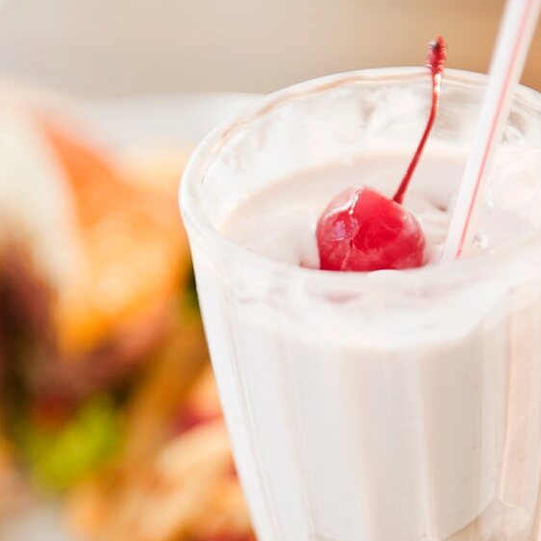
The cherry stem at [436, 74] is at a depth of 38.4 centimetres.
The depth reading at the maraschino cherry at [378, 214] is 37.3 centimetres.
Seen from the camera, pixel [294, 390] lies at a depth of 38.1 centimetres.
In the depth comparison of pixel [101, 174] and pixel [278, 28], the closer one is pixel [101, 174].
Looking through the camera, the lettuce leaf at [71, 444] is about 62.1 centimetres away.
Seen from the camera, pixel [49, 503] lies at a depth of 60.7 centimetres.
